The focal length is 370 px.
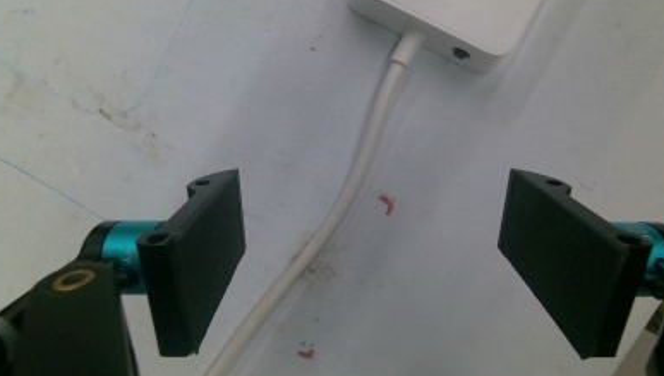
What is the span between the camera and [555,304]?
3.37 inches

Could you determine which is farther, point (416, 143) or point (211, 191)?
point (416, 143)

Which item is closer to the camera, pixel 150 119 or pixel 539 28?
pixel 539 28

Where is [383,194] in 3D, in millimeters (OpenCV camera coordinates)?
(28, 4, 201)

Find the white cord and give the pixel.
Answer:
(354,189)

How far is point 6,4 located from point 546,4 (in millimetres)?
308

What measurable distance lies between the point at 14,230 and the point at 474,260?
0.907 feet

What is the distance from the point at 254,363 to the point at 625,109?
0.24 meters

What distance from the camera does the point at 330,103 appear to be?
0.20 m

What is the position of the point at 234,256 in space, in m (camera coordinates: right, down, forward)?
(-0.028, 0.020, 0.108)

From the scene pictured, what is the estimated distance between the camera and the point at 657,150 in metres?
0.18

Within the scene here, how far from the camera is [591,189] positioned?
0.19 m

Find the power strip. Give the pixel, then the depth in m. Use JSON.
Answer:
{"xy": [457, 18], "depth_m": 0.164}

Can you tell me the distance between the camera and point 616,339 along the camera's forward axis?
0.07m

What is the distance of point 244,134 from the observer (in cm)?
21.1

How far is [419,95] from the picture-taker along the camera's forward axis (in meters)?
0.20

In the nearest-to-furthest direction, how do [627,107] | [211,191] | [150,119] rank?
1. [211,191]
2. [627,107]
3. [150,119]

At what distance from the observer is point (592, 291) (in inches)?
2.87

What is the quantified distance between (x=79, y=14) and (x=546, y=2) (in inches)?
10.24
